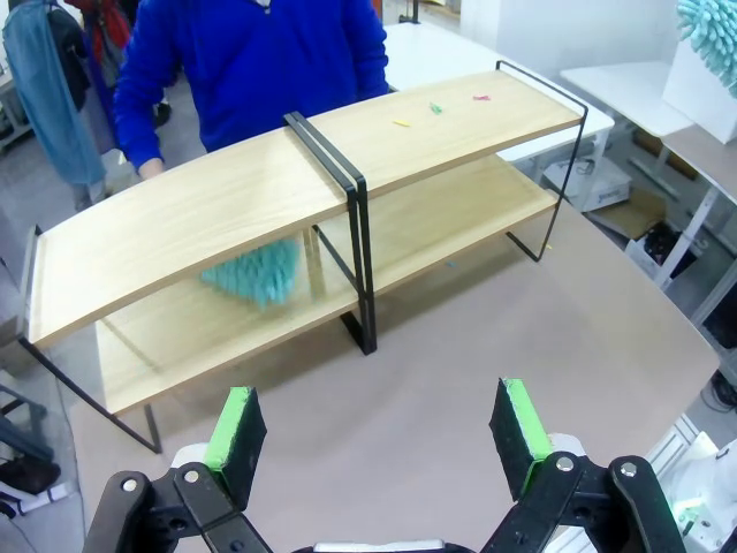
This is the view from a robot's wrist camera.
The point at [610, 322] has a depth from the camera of 73.0 centimetres.
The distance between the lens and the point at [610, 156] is 250.5 centimetres.
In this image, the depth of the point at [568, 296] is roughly 77.1 centimetres.
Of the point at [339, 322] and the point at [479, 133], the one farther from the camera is the point at [339, 322].
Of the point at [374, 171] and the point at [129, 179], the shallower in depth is the point at [374, 171].
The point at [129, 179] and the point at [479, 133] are 274.7 centimetres apart.
